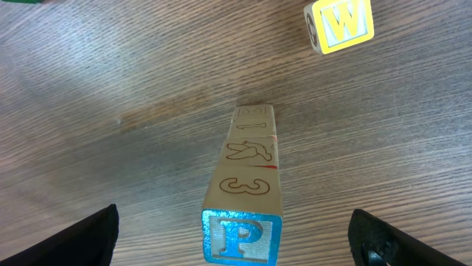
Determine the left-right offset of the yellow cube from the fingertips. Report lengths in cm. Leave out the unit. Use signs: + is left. -5.9
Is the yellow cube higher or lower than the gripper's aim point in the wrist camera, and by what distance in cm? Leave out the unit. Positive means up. +7.4
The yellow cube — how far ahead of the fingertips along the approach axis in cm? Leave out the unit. 7.9
